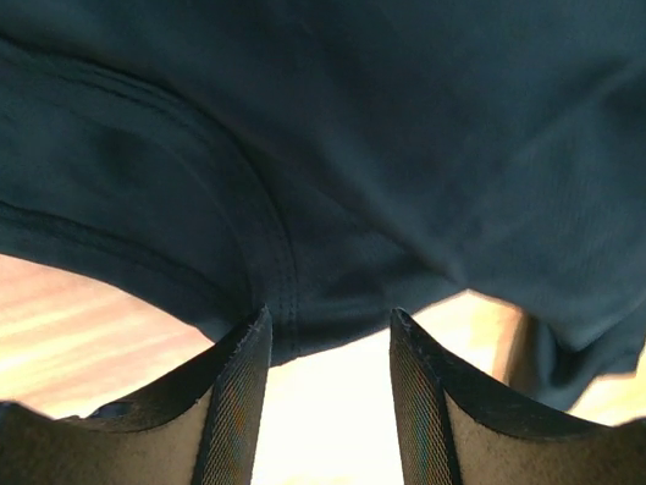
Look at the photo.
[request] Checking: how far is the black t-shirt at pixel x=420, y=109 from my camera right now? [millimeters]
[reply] 129 millimetres
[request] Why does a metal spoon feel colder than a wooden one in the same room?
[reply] Metal conducts heat away from your hand faster than wood does.
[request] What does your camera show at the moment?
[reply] A dark piece of fabric, possibly a garment, is spread over a pale, brightly lit surface, with two ridged gripper fingers at the bottom of the view.
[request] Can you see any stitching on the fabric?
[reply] Yes, there is stitching.
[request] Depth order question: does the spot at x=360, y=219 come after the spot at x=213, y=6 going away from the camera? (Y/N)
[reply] Y
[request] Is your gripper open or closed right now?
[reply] It is open.
